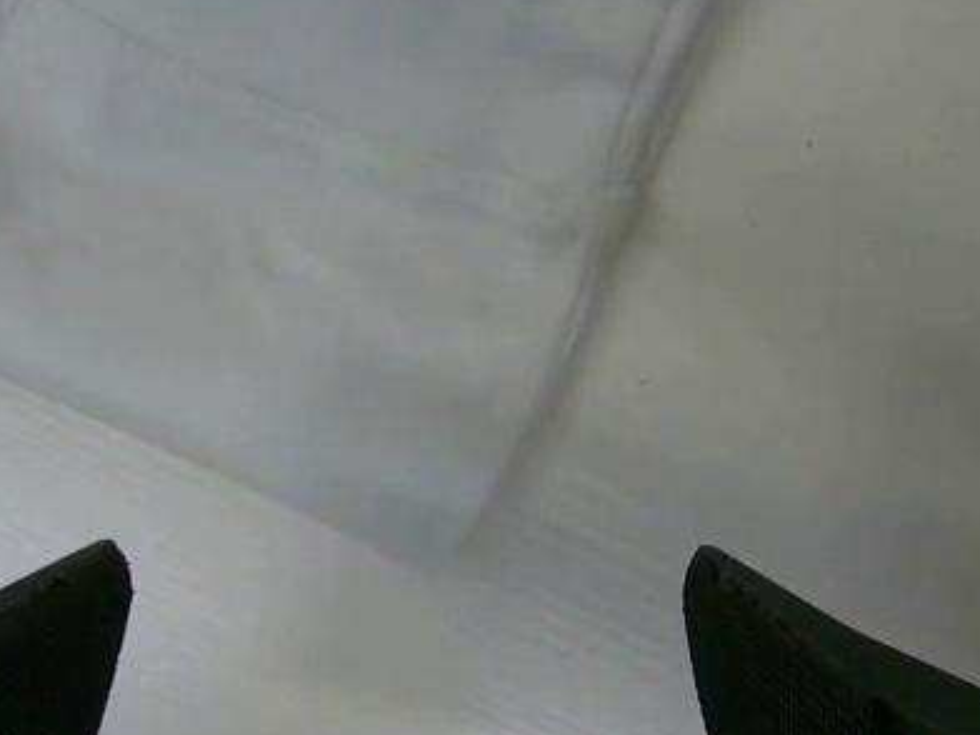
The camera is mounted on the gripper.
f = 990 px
[INFO] forward reach from fingertips to the white fabric garment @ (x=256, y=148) (millimeters): 109
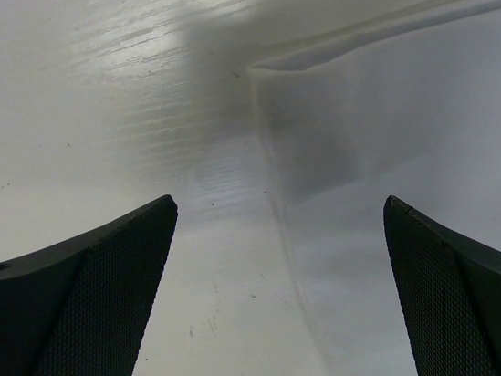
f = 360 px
[INFO] forward reach from fingertips to the white fabric garment @ (x=447, y=109) (millimeters): 33
